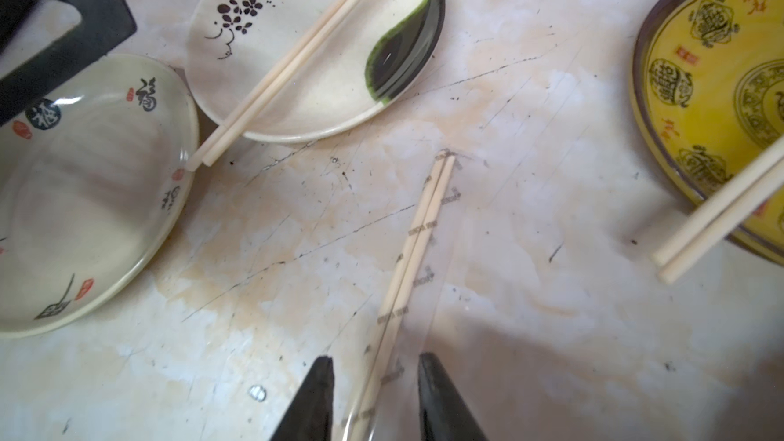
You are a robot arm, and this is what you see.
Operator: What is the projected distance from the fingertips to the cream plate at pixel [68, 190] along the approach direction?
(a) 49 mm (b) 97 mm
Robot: b
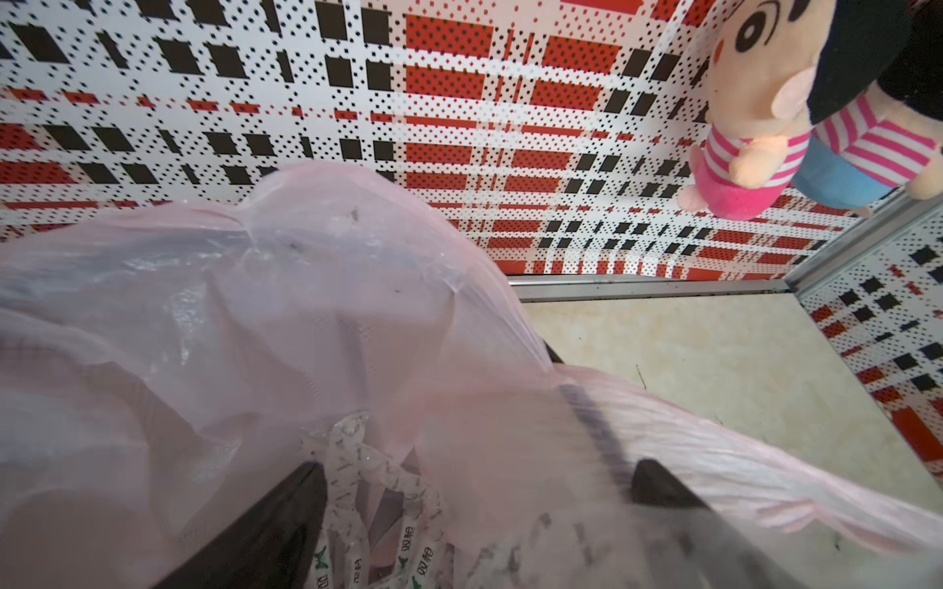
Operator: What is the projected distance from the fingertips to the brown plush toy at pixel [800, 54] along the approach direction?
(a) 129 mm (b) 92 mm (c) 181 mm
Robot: c
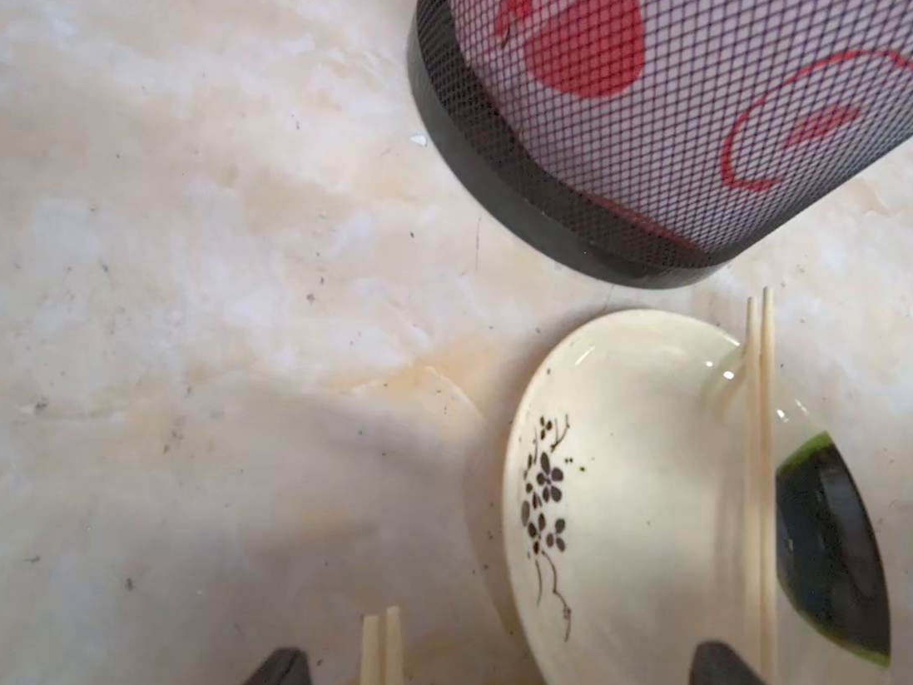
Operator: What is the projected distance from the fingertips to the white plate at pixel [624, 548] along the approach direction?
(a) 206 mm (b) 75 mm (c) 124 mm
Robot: b
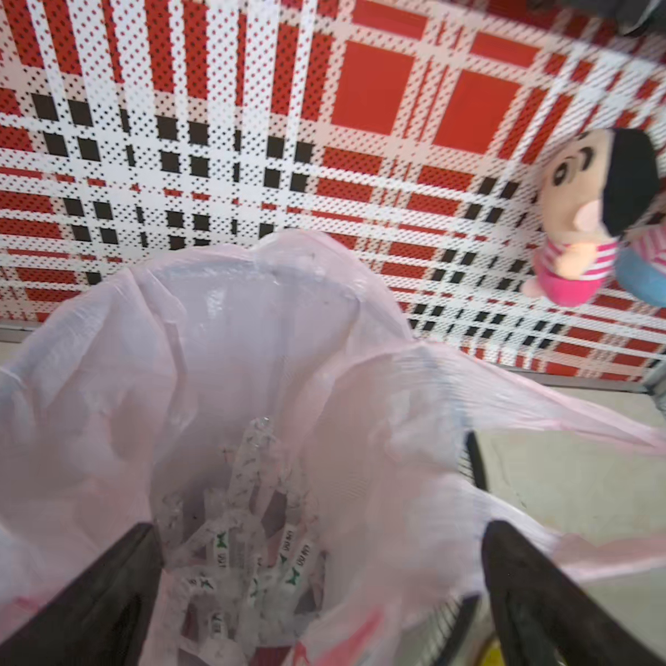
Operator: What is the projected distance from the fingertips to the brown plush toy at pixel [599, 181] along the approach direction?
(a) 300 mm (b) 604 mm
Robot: a
